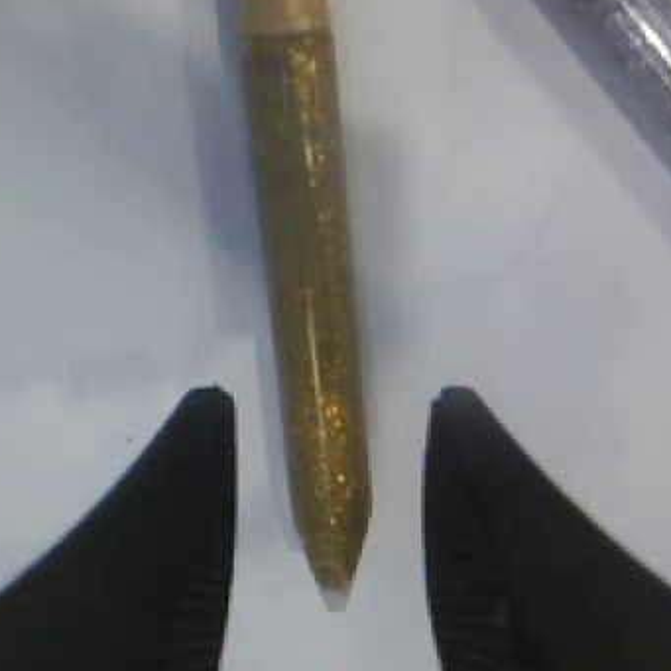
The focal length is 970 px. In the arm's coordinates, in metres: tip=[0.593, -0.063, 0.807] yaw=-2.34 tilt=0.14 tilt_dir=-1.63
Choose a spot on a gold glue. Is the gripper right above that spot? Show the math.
Gold glue: at (300, 197)
Going straight down, the gripper lands at: (308, 341)
Error right in the image: about -0.001 m
Error up in the image: about 0.024 m
Image right, in the arm's axes = (cos(yaw), sin(yaw)) = (cos(-2.34), sin(-2.34)) = (-0.696, -0.718)
Image up, in the arm's axes = (-sin(yaw), cos(yaw)) = (0.718, -0.696)
Move = error right * image right + error up * image up = -0.001 * (-0.696, -0.718) + 0.024 * (0.718, -0.696) = (0.018, -0.016) m
New position = tip + move = (0.593, -0.063) + (0.018, -0.016) = (0.611, -0.079) m
Length of the move = sqrt(0.018^2 + (-0.016)^2) = 0.024 m
Lined up (within 0.02 m)? 0.024 >= 0.02, so no
